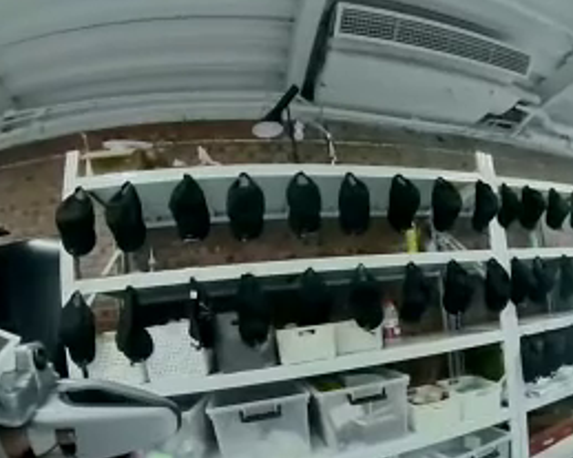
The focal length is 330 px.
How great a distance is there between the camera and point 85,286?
50.40 inches

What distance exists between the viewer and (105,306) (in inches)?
71.05

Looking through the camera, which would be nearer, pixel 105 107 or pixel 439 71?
pixel 439 71

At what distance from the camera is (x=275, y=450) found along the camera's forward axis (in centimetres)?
120.2

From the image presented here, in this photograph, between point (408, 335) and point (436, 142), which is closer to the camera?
point (408, 335)

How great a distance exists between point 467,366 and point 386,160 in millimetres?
1524

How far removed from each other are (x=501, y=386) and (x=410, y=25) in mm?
1931

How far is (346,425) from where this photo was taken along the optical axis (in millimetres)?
1225

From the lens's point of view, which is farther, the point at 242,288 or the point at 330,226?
the point at 330,226

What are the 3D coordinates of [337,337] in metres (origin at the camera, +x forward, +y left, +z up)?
(1.365, -0.207, -0.461)

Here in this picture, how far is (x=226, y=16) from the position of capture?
6.148 feet

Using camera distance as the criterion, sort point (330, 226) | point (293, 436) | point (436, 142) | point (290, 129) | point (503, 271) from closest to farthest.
point (293, 436) < point (503, 271) < point (290, 129) < point (330, 226) < point (436, 142)

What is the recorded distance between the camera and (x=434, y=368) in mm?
1836

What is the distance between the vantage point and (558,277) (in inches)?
56.82

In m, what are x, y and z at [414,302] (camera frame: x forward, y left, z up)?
(1.286, -0.527, -0.295)

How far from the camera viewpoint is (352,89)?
2.031 meters

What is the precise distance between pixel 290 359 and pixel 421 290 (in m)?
0.618

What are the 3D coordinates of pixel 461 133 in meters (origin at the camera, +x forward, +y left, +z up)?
(2.289, -1.255, 0.768)

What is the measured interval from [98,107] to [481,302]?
279.0cm

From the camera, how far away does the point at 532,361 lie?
125.4cm

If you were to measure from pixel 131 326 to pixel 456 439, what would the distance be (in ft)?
5.095

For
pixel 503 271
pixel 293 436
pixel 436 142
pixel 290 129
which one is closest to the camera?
pixel 293 436

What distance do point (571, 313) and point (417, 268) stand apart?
1199mm
